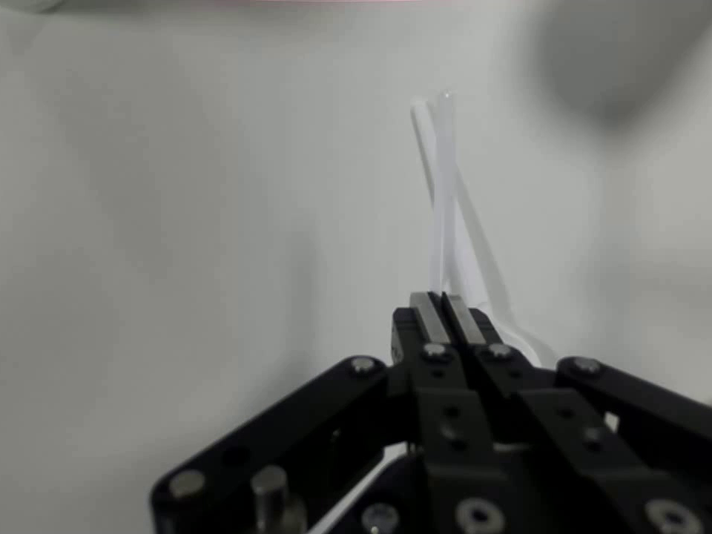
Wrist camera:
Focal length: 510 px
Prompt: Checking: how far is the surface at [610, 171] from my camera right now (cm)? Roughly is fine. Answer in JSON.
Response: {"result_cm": 23}

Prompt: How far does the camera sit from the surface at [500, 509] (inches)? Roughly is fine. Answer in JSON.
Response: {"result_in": 3}

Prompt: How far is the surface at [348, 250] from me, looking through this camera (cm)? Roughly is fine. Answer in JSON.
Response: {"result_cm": 24}

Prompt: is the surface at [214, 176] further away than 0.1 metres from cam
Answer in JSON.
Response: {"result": true}

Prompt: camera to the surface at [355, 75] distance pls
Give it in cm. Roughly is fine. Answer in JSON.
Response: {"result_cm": 22}

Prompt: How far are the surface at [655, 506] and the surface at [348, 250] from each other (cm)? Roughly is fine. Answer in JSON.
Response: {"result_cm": 17}

